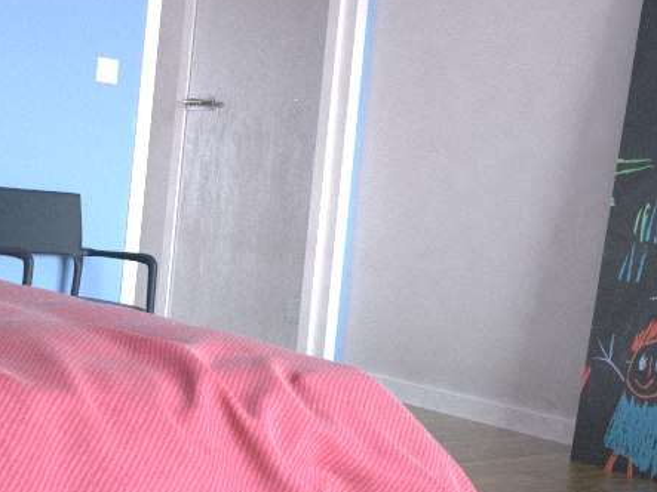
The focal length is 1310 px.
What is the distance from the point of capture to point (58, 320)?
2.28 m

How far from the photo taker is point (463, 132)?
4782mm

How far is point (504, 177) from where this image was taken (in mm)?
4637

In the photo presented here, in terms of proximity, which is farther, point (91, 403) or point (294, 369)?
point (294, 369)

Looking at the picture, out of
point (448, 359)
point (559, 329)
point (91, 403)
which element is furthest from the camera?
point (448, 359)

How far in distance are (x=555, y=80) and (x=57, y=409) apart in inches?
117

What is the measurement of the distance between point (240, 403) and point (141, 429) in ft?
0.68

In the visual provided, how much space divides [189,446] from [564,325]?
2660 mm

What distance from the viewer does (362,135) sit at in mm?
5160

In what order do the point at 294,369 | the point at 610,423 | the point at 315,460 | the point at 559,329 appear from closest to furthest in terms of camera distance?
the point at 315,460, the point at 294,369, the point at 610,423, the point at 559,329

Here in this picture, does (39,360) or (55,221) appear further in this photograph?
(55,221)

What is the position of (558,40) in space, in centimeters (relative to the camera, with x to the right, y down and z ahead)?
(78, -70, 449)

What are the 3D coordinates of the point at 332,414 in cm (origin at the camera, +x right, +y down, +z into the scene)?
(1, 28, 218)

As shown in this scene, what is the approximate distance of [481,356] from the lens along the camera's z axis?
4.68m

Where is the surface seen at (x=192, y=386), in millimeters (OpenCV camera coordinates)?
(-215, 220, 2057)

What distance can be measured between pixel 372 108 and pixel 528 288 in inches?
40.5

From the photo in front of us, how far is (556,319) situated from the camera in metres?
4.45

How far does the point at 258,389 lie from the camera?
2.13m

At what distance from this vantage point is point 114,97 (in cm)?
437

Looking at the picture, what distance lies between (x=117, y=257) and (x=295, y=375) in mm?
2006

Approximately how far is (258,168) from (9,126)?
1.48 meters

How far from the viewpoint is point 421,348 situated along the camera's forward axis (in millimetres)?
4883

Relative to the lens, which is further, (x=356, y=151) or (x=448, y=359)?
(x=356, y=151)
